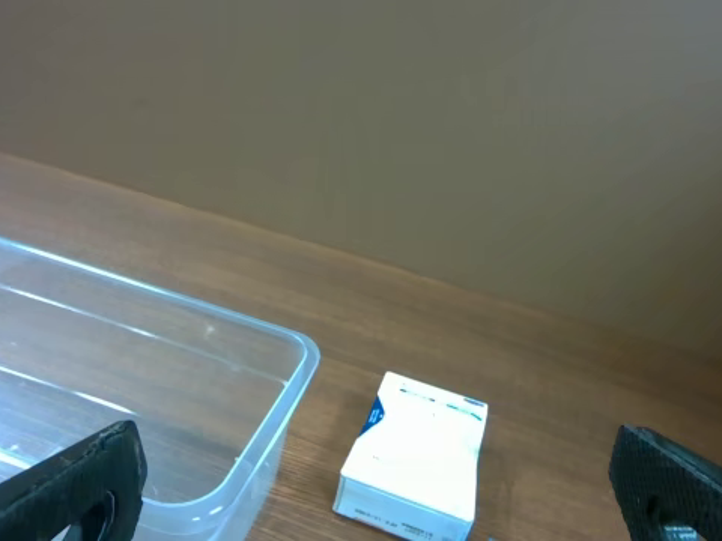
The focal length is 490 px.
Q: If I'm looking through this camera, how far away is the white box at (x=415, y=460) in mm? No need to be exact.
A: Maybe 295 millimeters.
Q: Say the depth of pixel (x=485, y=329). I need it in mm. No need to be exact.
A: That's 534 millimeters.
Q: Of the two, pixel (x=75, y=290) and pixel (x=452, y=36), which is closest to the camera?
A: Pixel (x=75, y=290) is closest.
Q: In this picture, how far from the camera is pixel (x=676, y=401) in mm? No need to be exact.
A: Somewhere near 479 millimeters.
